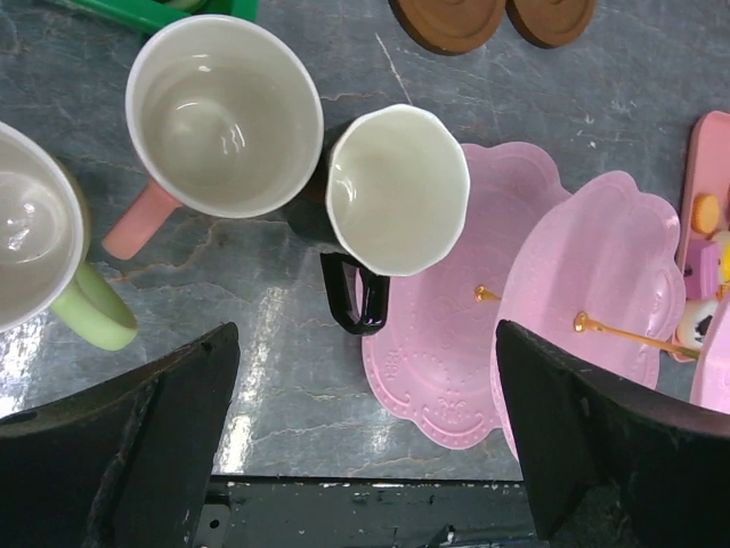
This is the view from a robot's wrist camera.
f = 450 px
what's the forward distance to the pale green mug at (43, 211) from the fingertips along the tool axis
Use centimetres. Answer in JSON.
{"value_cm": 10.1}
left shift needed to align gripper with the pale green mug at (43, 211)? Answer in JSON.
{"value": true}
